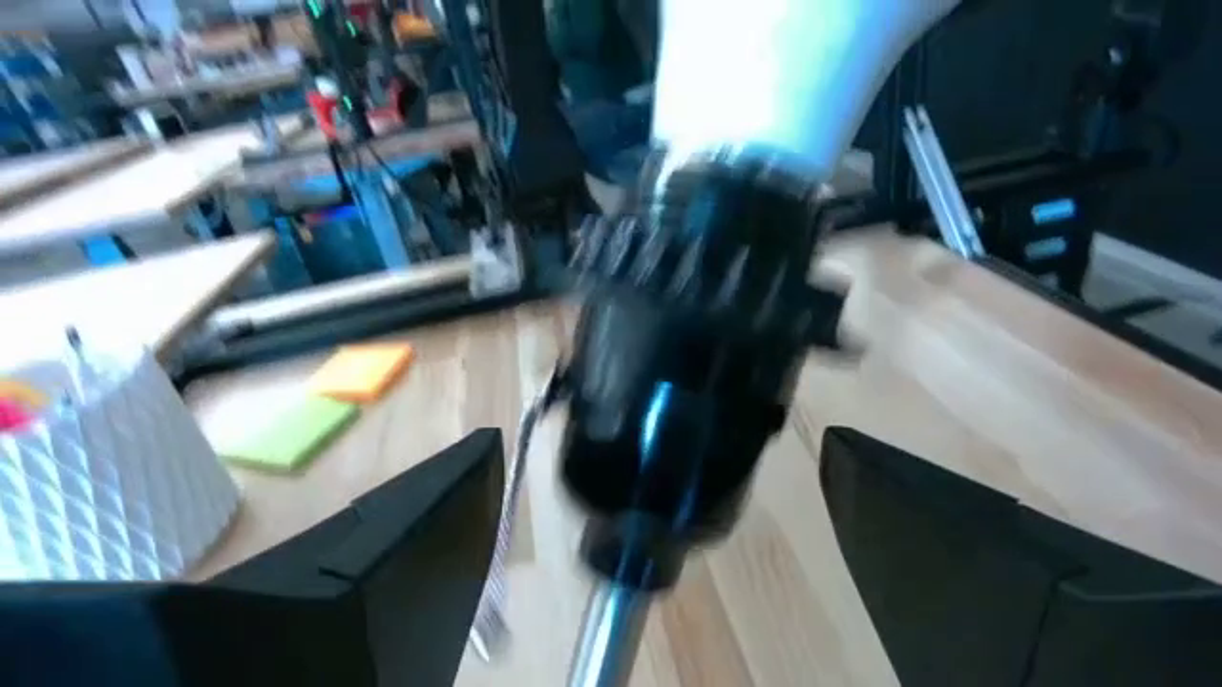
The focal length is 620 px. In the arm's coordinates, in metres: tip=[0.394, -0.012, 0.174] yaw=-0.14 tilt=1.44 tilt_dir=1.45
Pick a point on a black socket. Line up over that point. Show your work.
Black socket: pixel (690, 382)
Going straight down, the gripper lands at: (672, 456)
Offset right in the image: about 0.005 m
Offset up in the image: about 0.002 m
Image right, in the arm's axes = (cos(yaw), sin(yaw)) = (cos(-0.14), sin(-0.14)) = (0.990, -0.140)
Image up, in the arm's axes = (-sin(yaw), cos(yaw)) = (0.140, 0.990)
Move = offset right * image right + offset up * image up = 0.005 * (0.990, -0.140) + 0.002 * (0.140, 0.990) = (0.005, 0.001) m
Target = tip + move = (0.394, -0.012) + (0.005, 0.001) = (0.399, -0.011) m
Length of the move = sqrt(0.005^2 + 0.001^2) = 0.005 m
Lined up before moving (within 0.02 m)? 0.005 < 0.02, so yes
